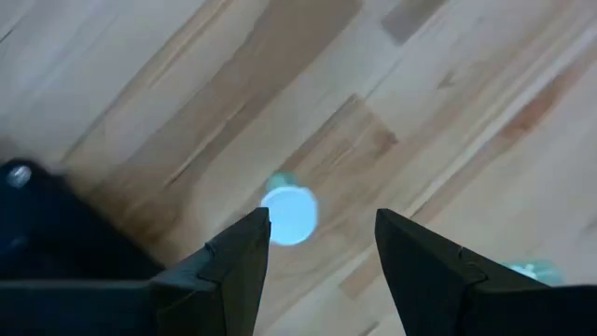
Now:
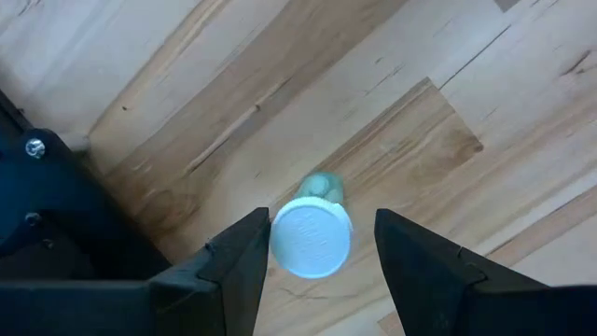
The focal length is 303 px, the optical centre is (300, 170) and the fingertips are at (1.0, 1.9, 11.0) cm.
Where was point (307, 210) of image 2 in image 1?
[285, 194]
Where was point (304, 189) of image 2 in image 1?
[274, 185]
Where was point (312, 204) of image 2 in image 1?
[287, 190]
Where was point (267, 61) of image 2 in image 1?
[231, 86]
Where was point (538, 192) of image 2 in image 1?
[439, 166]
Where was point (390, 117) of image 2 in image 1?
[332, 124]
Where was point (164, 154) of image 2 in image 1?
[145, 170]
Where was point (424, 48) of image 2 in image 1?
[350, 72]
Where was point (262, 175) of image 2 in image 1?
[234, 180]
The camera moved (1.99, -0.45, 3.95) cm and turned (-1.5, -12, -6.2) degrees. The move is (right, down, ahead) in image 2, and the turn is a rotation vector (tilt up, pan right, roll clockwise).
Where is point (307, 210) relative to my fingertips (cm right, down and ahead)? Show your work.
Match in image 1: (285, 194)
Lens distortion: small
Corrected for the turn = (285, 194) rotated by (1.5, 12, 6.2) degrees = (347, 188)
Shift in x = 347 − 307 = 40 px
Pixels from centre = 347 − 300 = 47 px
Depth = (focal length × move right − pixels from centre × move ahead) / shift = (303 × 1.99 − 47 × 3.95) / 40 = (602.97 − 185.65) / 40 = 417.32 / 40 = 10.4 cm
Right of the camera = (x − centre x) × depth / focal length = (307 − 300) × 10.4 / 303 = 0.2 cm
Down from the camera = (y − centre y) × depth / focal length = (210 − 170) × 10.4 / 303 = 1.4 cm
Offset = (right, down, depth) − fingertips = (0.2, 1.4, 10.4) − (1.0, 1.9, 11.0) = (-0.8, -0.5, -0.6) cm
Would closing now pinch that exact spot? yes
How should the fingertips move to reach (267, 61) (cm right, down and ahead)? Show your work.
Match in image 1: (231, 86)
Lens distortion: small
Corrected for the turn = (231, 86) rotated by (1.5, 12, 6.2) degrees = (305, 76)
Shift in x = 305 − 267 = 38 px
Pixels from centre = 305 − 300 = 5 px
Depth = (focal length × move right − pixels from centre × move ahead) / shift = (303 × 1.99 − 5 × 3.95) / 38 = (602.97 − 19.75) / 38 = 583.22 / 38 = 15.3 cm
Right of the camera = (x − centre x) × depth / focal length = (267 − 300) × 15.3 / 303 = -1.7 cm
Down from the camera = (y − centre y) × depth / focal length = (61 − 170) × 15.3 / 303 = -5.5 cm
Offset = (right, down, depth) − fingertips = (-1.7, -5.5, 15.3) − (1.0, 1.9, 11.0) = (-2.7, -7.4, 4.3) cm
Would closing now pinch that exact spot? no
